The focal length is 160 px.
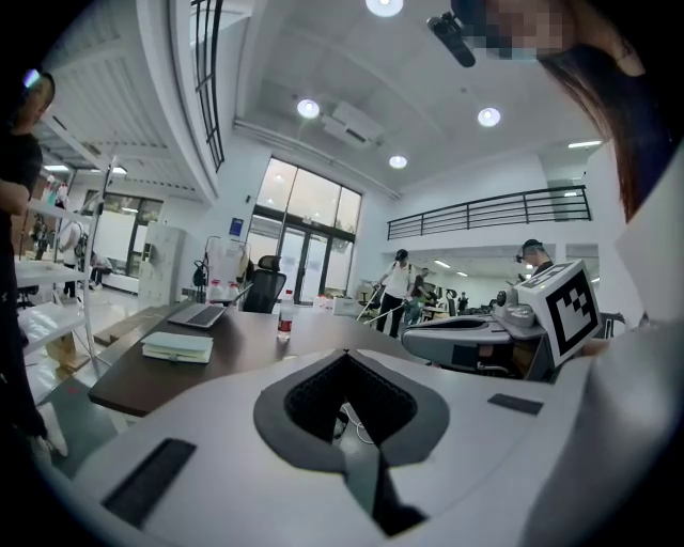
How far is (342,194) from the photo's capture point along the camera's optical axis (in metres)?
5.463

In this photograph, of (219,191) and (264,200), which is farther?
(264,200)

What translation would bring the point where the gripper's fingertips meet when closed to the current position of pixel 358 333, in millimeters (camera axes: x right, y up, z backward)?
(78, -331, -817)

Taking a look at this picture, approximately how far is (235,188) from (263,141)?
1.762 m

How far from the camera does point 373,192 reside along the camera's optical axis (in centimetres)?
580.1

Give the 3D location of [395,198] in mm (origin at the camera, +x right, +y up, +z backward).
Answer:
(2088, 2911, -6034)

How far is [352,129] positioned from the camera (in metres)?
3.253

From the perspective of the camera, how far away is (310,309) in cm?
439.9

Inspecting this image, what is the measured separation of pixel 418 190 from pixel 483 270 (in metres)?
3.675

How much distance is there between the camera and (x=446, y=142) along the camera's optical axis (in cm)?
340.6

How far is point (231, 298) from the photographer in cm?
206.5

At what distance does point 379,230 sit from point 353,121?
3.707 m

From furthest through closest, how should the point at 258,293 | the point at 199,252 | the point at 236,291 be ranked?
the point at 199,252
the point at 236,291
the point at 258,293

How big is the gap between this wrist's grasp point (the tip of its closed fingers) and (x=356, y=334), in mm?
857

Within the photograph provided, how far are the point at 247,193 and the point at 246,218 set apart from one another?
677 millimetres

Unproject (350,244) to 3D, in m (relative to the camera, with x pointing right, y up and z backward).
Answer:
(0.204, 0.920, -5.633)

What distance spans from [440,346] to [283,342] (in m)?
0.663

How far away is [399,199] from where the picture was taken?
5.946 metres

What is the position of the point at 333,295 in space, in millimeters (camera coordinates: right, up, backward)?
(-336, -834, -5231)

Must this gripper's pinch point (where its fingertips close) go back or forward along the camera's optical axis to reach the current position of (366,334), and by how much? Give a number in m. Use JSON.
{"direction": "forward", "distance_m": 0.818}

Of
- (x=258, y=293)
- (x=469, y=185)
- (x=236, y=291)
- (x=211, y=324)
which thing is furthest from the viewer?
(x=469, y=185)

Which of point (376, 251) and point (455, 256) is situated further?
point (376, 251)

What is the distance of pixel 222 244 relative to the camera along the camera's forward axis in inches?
121.30

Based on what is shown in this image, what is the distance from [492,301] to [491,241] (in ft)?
4.910

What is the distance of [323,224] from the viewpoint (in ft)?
16.645

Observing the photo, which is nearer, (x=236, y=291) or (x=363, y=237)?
(x=236, y=291)

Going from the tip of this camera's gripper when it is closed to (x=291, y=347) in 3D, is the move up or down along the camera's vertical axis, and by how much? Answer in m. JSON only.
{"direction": "down", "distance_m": 0.266}
